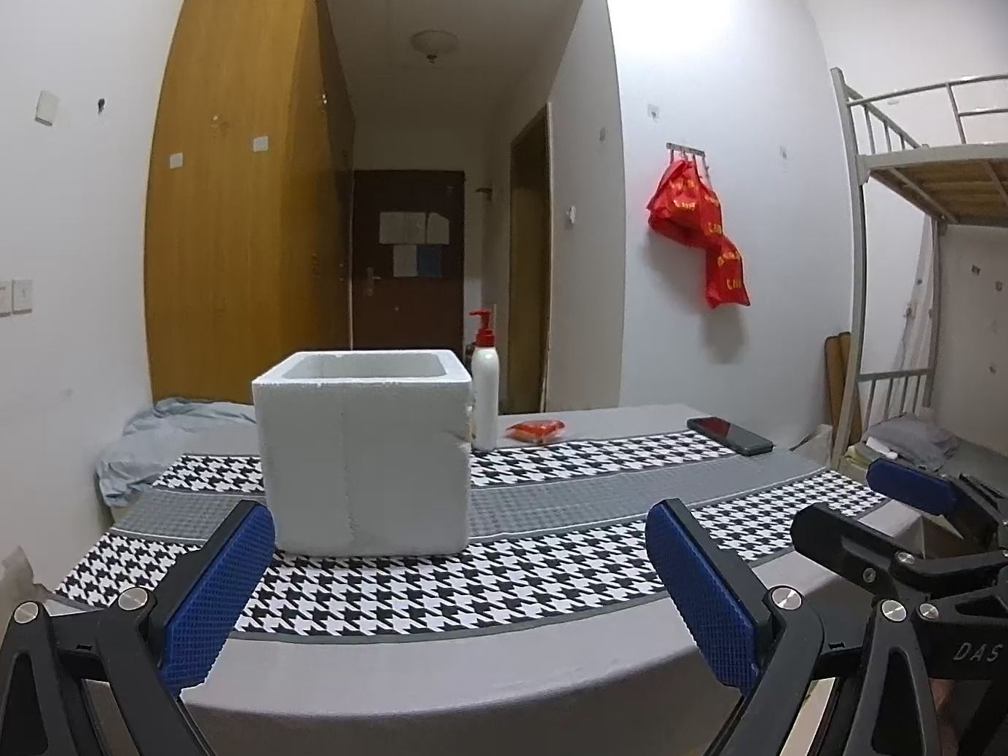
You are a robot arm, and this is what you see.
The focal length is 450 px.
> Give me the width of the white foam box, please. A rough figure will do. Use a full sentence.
The breadth of the white foam box is about 172 millimeters.
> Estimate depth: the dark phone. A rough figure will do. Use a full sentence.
The distance between the lens and the dark phone is 672 millimeters.
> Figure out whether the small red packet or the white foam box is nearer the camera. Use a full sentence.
The nearer to the camera, of the white foam box and the small red packet, is the white foam box.
